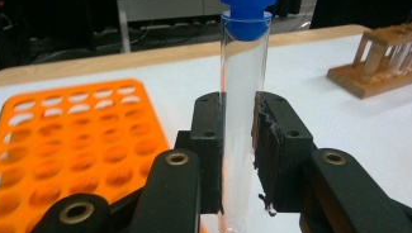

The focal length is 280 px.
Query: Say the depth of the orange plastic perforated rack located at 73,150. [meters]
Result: 0.209 metres
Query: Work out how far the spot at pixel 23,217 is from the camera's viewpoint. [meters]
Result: 0.164 metres
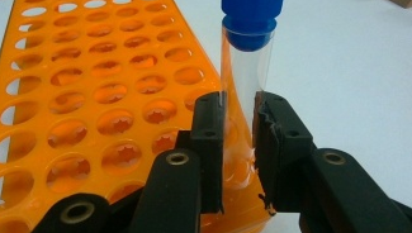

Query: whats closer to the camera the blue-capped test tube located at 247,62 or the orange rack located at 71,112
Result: the blue-capped test tube
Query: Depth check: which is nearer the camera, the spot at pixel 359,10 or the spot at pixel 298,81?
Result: the spot at pixel 298,81
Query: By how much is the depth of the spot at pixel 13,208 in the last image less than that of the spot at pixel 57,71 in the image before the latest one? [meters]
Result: 0.323 metres
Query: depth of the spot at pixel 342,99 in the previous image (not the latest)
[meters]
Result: 0.372 metres
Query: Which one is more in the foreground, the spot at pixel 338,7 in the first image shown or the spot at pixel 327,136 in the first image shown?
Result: the spot at pixel 327,136 in the first image shown
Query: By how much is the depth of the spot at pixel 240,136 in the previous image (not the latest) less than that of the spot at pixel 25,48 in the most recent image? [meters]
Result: 0.095 metres
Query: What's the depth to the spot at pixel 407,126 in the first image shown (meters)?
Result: 0.330 metres
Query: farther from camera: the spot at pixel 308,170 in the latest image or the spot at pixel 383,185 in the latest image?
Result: the spot at pixel 383,185 in the latest image
